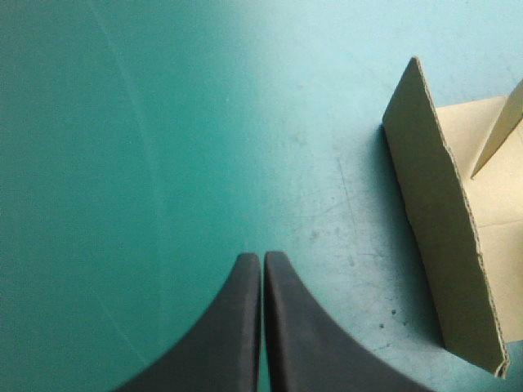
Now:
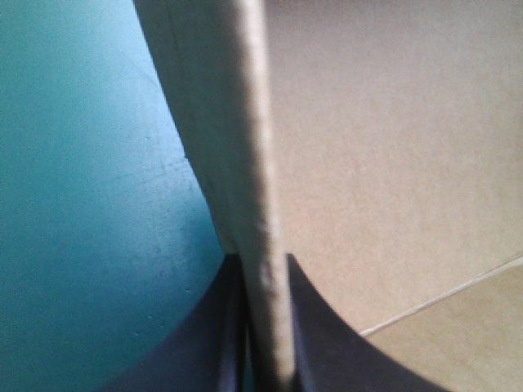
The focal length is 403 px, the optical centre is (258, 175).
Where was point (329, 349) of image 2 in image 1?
on the gripper
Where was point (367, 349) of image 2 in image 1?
on the gripper
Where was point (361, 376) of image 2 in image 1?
on the gripper
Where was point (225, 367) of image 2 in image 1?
on the gripper
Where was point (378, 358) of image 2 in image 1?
on the gripper
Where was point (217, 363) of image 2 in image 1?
on the gripper
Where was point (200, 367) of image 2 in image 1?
on the gripper
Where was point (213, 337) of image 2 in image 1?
on the gripper
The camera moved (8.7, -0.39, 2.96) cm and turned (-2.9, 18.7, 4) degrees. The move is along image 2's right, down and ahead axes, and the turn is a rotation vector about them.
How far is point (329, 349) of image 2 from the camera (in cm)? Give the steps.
Match in image 1: it moves with the camera, so can't triangulate
Depth by eye: about 7.0 cm
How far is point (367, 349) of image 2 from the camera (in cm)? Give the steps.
Match in image 1: it moves with the camera, so can't triangulate
Depth by eye: about 7.0 cm
